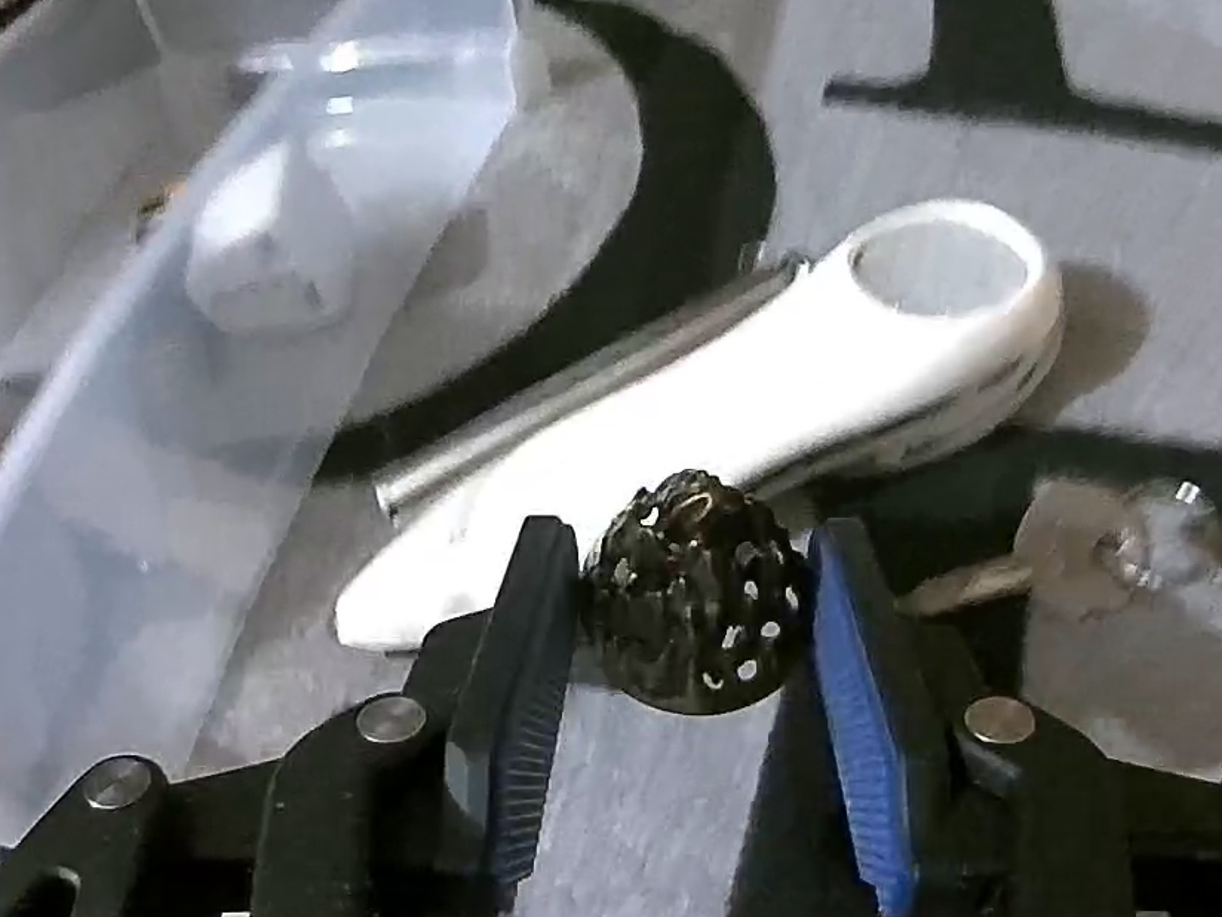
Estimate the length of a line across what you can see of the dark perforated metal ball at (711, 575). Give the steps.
Physical size ≈ 3.1 cm
Opposite edges: (645, 705), (752, 497)
Apparent size = sqrt((752 - 645)^2 + (705 - 497)^2) = 234 px
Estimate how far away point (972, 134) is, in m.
0.236
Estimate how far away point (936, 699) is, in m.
0.079
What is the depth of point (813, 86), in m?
0.259
